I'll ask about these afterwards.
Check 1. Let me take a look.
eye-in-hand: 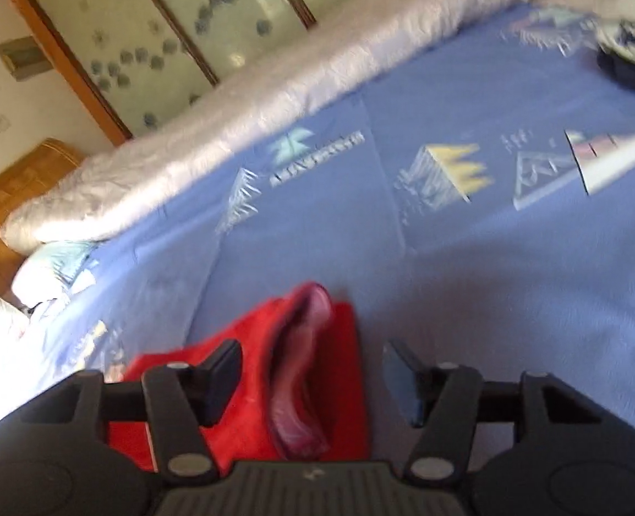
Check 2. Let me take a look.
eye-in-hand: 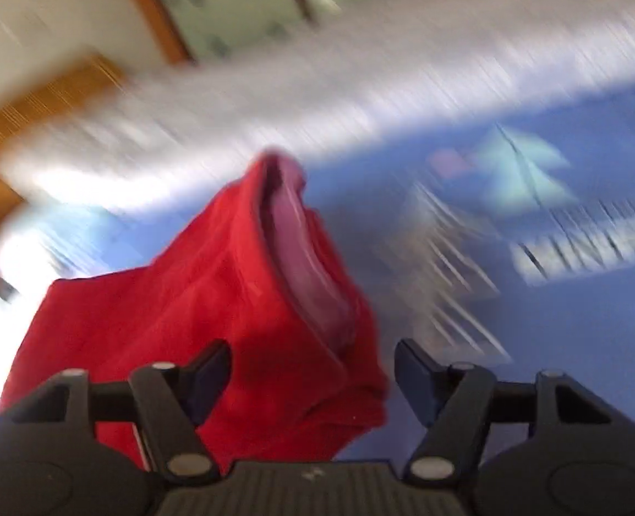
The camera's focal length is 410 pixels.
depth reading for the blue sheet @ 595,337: 21 cm
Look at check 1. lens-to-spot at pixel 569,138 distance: 34 cm
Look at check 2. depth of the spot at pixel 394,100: 55 cm
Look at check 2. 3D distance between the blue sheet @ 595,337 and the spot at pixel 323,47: 93 cm
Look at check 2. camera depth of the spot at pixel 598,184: 31 cm
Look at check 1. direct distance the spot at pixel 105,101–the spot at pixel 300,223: 237 cm
